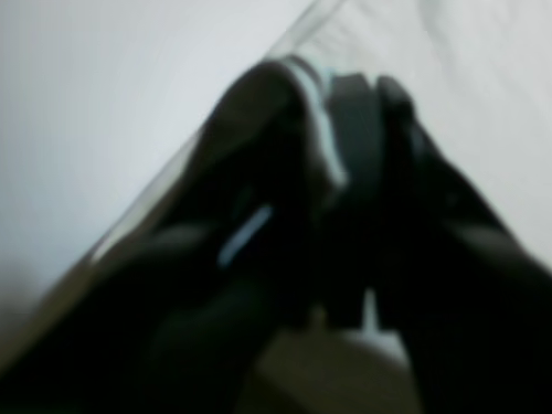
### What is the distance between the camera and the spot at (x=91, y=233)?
The camera is 21.7cm from the spot at (x=91, y=233).

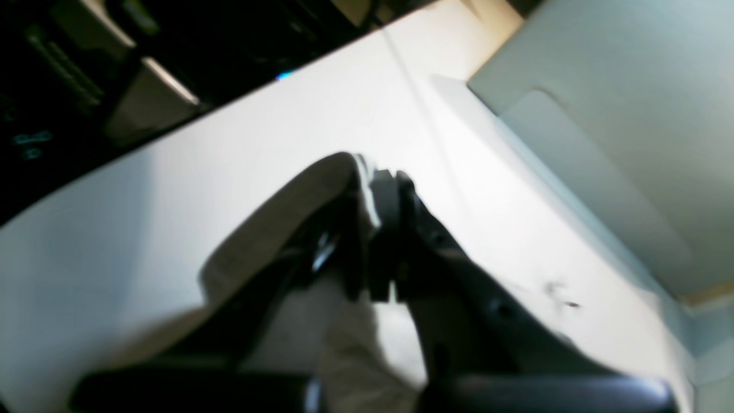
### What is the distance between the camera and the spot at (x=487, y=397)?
The camera is 3.9cm from the spot at (x=487, y=397).

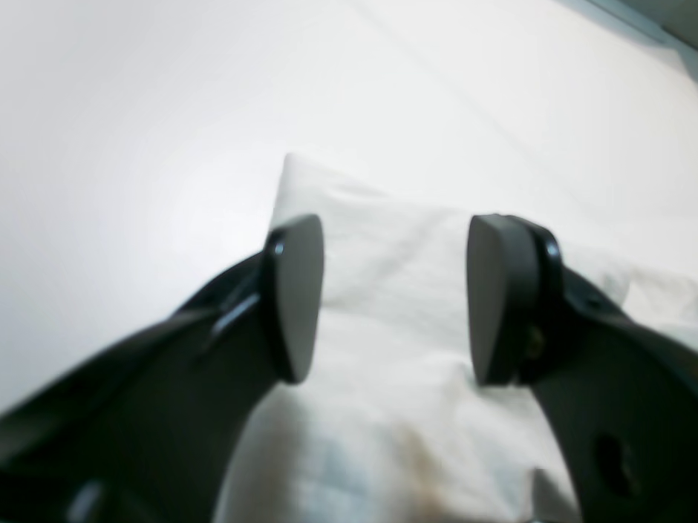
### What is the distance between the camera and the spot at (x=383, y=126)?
The camera is 27.5cm from the spot at (x=383, y=126).

